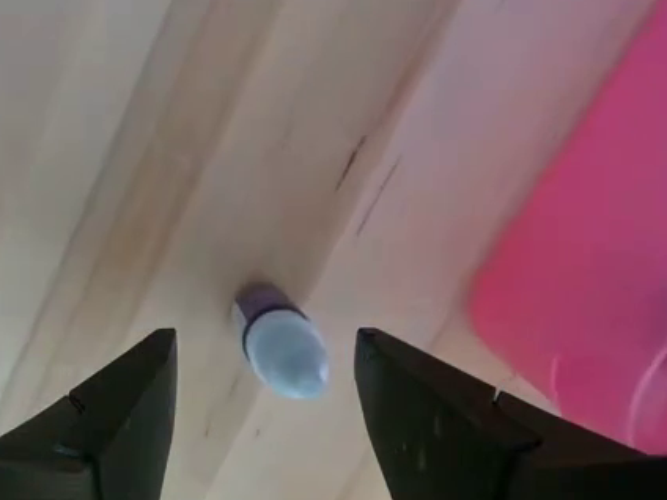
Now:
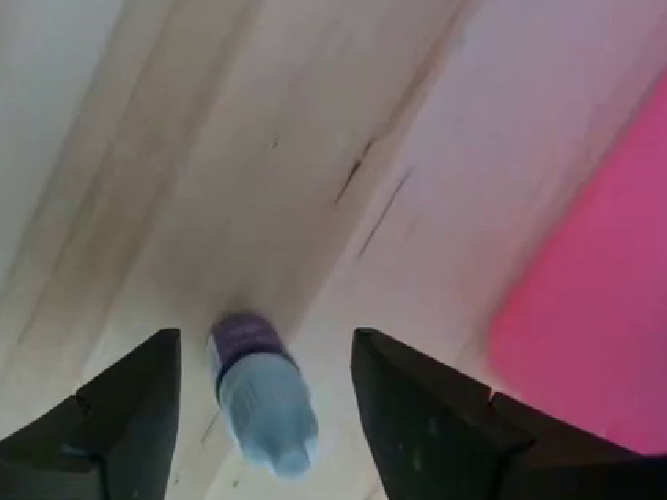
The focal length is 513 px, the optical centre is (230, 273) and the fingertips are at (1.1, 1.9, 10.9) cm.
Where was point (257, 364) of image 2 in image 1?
[275, 319]
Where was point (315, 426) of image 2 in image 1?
[327, 359]
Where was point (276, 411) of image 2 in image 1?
[294, 349]
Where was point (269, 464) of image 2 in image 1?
[293, 391]
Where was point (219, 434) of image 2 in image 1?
[245, 383]
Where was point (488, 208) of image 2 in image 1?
[466, 189]
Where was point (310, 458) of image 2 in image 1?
[324, 383]
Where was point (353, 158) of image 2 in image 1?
[349, 151]
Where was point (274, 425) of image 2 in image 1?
[293, 359]
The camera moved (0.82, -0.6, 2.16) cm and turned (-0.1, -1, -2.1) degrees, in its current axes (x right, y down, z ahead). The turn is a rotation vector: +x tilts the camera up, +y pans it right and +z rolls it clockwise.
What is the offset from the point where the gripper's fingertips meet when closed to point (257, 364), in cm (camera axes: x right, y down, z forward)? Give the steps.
Same point in image 1: (275, 319)
Lens distortion: small
Corrected for the turn = (275, 319) rotated by (0.1, 1, 2.1) degrees = (282, 320)
Parallax in y = 320 - 364 = -44 px
Pixels from centre = 320 - 273 = 47 px
Depth = (focal length * move down - pixels from centre * move ahead) / parallax = (513 * (-0.6) - 47 * 2.16) / (-44) = (-307.8 - 101.52) / (-44) = -409.32 / (-44) = 9.3 cm
Right of the camera = (x - centre x) * depth / focal length = (257 - 230) * 9.3 / 513 = 0.5 cm
Down from the camera = (y - centre y) * depth / focal length = (364 - 273) * 9.3 / 513 = 1.6 cm
From the fingertips = (right, down, depth) - fingertips = (0.5, 1.6, 9.3) - (1.1, 1.9, 10.9) = (-0.6, -0.3, -1.6) cm
Between the fingers? yes
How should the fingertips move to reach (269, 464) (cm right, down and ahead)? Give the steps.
Same point in image 1: (293, 391)
Lens distortion: small
Corrected for the turn = (293, 391) rotated by (0.1, 1, 2.1) degrees = (298, 393)
Parallax in y = 393 - 464 = -71 px
Pixels from centre = 393 - 273 = 120 px
Depth = (focal length * move down - pixels from centre * move ahead) / parallax = (513 * (-0.6) - 120 * 2.16) / (-71) = (-307.8 - 259.2) / (-71) = -567 / (-71) = 8.0 cm
Right of the camera = (x - centre x) * depth / focal length = (269 - 230) * 8.0 / 513 = 0.6 cm
Down from the camera = (y - centre y) * depth / focal length = (464 - 273) * 8.0 / 513 = 3.0 cm
From the fingertips = (right, down, depth) - fingertips = (0.6, 3.0, 8.0) - (1.1, 1.9, 10.9) = (-0.5, 1.1, -2.9) cm
Between the fingers? maybe
